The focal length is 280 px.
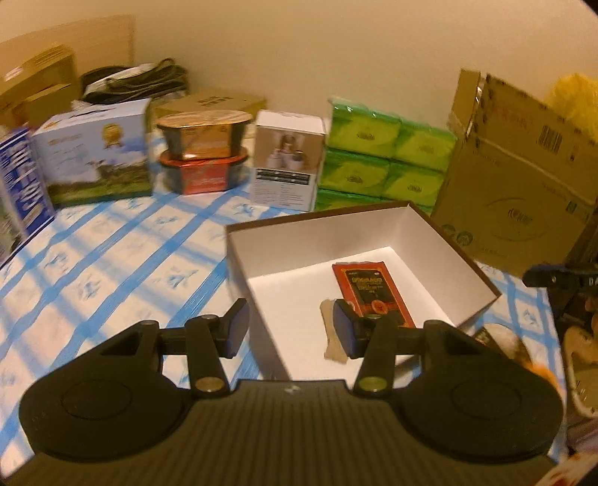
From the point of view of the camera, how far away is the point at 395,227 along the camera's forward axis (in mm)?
519

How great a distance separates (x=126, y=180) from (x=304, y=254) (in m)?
0.421

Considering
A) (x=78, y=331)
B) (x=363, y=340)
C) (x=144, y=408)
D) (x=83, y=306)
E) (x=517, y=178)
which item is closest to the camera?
(x=144, y=408)

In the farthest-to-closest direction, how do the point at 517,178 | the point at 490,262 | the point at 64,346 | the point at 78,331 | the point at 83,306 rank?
the point at 490,262 → the point at 517,178 → the point at 83,306 → the point at 78,331 → the point at 64,346

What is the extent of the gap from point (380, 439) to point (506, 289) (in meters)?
0.667

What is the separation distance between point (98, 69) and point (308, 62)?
102.8 cm

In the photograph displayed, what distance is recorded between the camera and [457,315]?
1.344 ft

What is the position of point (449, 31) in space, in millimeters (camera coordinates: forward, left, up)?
(660, -552, 725)

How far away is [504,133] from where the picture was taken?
1.275ft

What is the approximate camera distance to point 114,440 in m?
0.034

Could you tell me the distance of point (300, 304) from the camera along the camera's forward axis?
422 mm

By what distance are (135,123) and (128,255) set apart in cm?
26.3

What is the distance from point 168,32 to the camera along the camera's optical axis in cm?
100.5

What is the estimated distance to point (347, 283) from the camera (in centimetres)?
45.8

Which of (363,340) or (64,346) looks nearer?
(363,340)

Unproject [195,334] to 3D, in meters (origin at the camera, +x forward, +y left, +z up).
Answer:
(0.084, 0.032, -0.032)

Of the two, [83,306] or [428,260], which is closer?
[83,306]

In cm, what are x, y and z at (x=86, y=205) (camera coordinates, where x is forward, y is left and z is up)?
(51.6, 47.7, 7.4)

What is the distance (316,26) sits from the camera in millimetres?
837

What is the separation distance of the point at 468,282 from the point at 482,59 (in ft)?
2.814

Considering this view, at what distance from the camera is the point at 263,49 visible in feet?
3.141

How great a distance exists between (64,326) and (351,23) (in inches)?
46.51

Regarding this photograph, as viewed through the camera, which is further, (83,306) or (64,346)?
(83,306)
